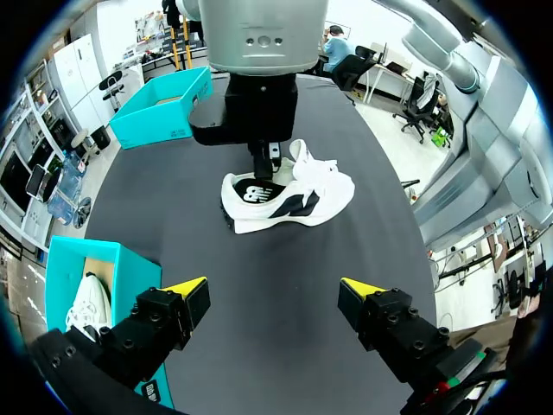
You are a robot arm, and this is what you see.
So how far away from us is the point at (276, 148) in this picture? Around 186 mm
So how far away from us is the point at (429, 171) in this picture? Around 1722 mm
So how far away from us is the point at (330, 359) in this picture? Around 252 mm
So how far away from us is the point at (308, 309) in this picture? Around 301 mm
